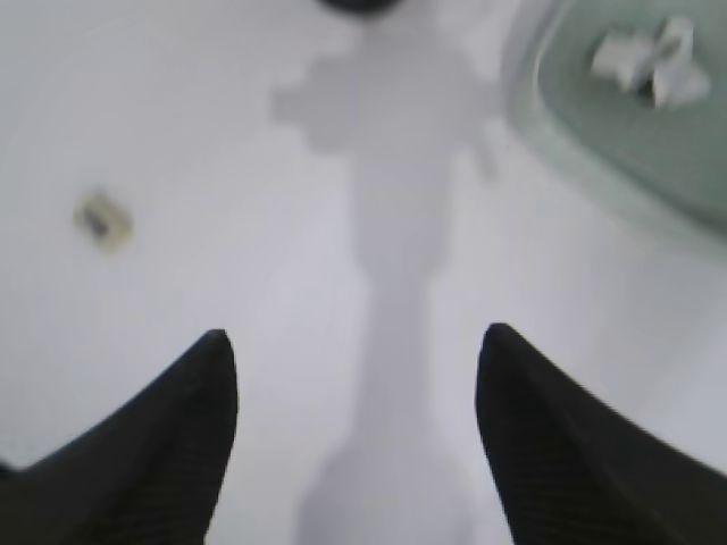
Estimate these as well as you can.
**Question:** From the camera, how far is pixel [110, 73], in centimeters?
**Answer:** 35.2 cm

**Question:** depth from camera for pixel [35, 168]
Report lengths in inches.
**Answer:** 13.9 in

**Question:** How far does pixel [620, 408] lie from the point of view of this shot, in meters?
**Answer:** 0.383 m

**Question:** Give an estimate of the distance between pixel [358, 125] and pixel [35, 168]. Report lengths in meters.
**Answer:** 0.204 m

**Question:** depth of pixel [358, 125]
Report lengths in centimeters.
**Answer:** 36.2 cm

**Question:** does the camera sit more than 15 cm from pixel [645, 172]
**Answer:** yes

